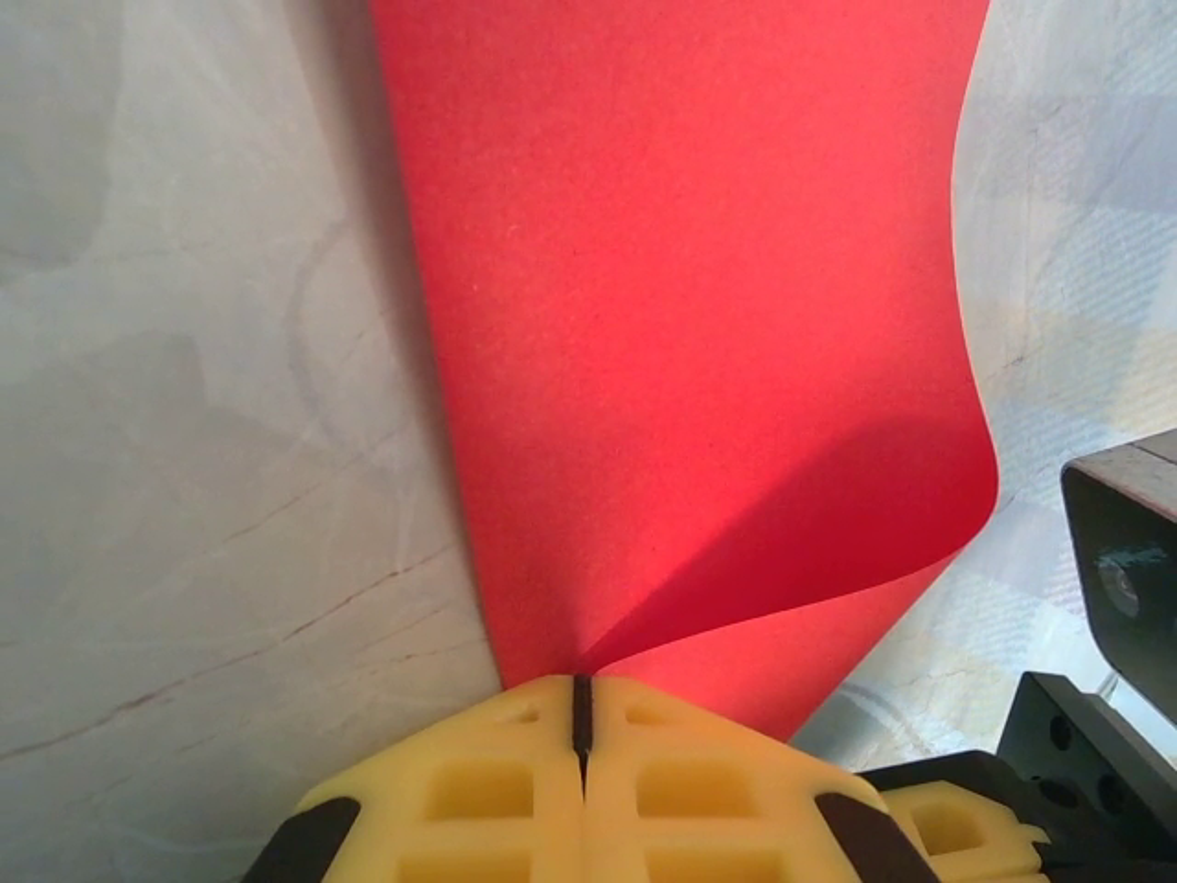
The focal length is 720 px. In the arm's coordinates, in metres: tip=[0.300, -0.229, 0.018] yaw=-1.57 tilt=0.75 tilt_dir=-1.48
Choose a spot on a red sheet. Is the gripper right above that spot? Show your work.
Red sheet: pixel (681, 201)
Spot straight below the gripper: (568, 704)
Offset right in the image: about 0.015 m
Offset up in the image: about 0.062 m
Image right, in the arm's axes = (cos(yaw), sin(yaw)) = (cos(-1.57), sin(-1.57)) = (0.001, -1.000)
Image up, in the arm's axes = (-sin(yaw), cos(yaw)) = (1.000, 0.001)
Move = offset right * image right + offset up * image up = 0.015 * (0.001, -1.000) + 0.062 * (1.000, 0.001) = (0.062, -0.015) m
Target = tip + move = (0.300, -0.229) + (0.062, -0.015) = (0.362, -0.244) m
Length of the move = sqrt(0.062^2 + (-0.015)^2) = 0.064 m
Lined up (within 0.02 m)? 0.064 >= 0.02, so no
